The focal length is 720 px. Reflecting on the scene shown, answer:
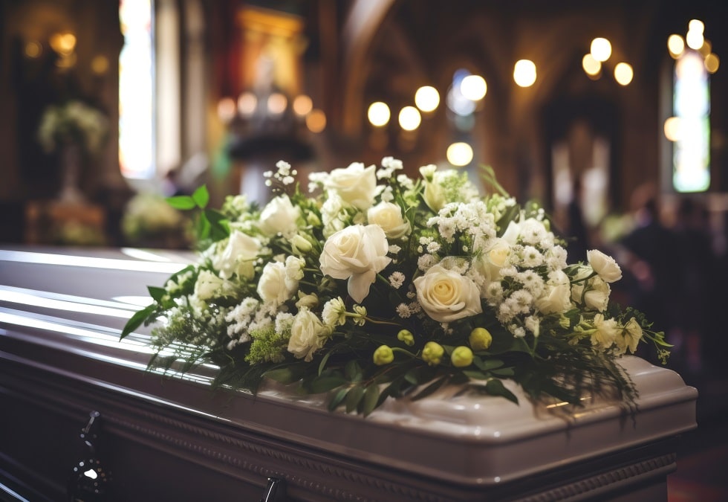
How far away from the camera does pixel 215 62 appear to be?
1259 centimetres

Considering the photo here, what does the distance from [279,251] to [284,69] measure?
486 inches

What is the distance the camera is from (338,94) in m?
13.2

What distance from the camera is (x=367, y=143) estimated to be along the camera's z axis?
15.8 metres

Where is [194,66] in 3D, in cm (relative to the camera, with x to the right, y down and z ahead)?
(-300, -326, 1268)

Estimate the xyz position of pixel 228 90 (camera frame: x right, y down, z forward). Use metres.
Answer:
(-2.39, -2.83, 12.66)

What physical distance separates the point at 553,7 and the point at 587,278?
15959mm

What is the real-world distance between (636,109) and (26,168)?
11.3 m

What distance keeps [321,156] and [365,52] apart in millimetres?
2009

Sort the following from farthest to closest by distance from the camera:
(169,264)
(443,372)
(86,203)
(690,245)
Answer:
(86,203)
(690,245)
(169,264)
(443,372)

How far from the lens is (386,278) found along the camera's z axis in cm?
134

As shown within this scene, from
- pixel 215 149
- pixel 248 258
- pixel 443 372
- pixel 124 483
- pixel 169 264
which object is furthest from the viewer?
pixel 215 149

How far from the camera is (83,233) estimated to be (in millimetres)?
8070

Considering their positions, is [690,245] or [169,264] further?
[690,245]

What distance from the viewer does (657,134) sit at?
14.9 meters

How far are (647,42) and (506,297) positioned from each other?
13.7 metres

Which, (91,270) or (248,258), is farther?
(91,270)

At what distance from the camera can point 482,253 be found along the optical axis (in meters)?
1.26

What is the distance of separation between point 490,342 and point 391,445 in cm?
25

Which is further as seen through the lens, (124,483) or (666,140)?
(666,140)

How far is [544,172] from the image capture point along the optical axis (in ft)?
56.1

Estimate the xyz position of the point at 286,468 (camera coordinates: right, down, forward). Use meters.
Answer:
(-0.14, 0.39, 1.28)

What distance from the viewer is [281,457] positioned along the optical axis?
1.28m
